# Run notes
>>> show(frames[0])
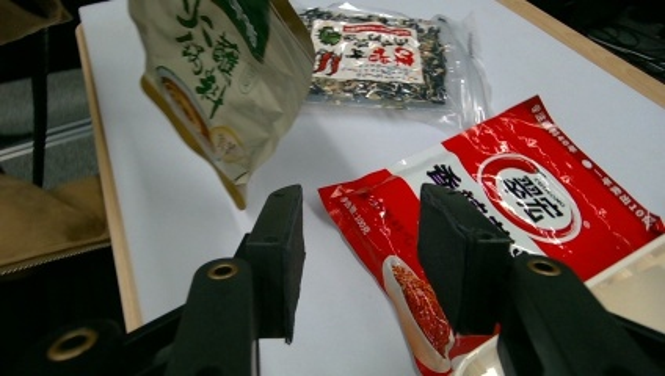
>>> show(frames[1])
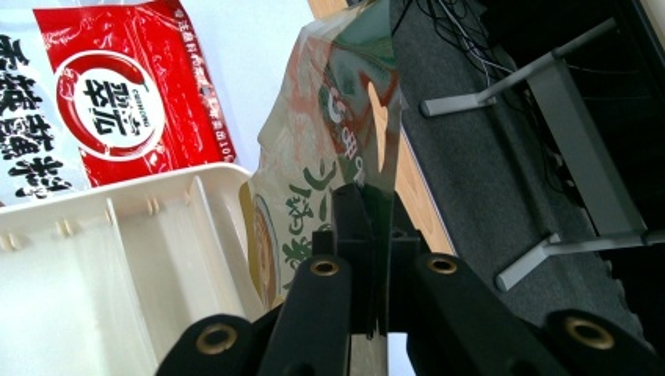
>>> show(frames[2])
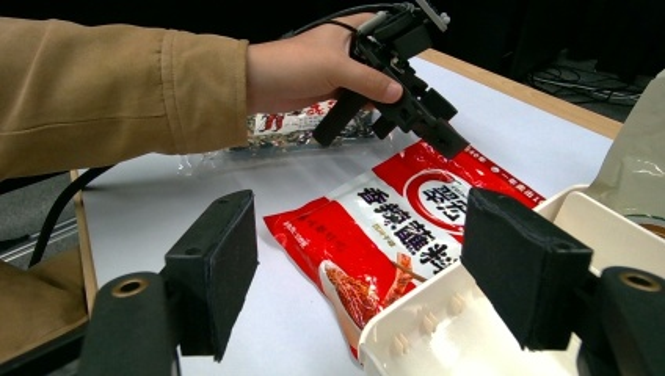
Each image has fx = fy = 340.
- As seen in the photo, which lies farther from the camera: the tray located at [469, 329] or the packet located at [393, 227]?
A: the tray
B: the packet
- B
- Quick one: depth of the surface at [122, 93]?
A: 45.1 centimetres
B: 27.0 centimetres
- B
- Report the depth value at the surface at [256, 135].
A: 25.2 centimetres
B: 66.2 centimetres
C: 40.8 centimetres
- C
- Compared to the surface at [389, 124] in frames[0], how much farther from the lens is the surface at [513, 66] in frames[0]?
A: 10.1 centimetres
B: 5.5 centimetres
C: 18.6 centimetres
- B
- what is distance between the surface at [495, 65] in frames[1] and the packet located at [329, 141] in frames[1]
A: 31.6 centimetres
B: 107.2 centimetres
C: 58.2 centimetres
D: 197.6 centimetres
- D
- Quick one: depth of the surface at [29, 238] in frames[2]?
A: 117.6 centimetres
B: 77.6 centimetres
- A
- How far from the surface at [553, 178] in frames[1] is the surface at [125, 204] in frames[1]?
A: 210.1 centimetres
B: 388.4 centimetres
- A
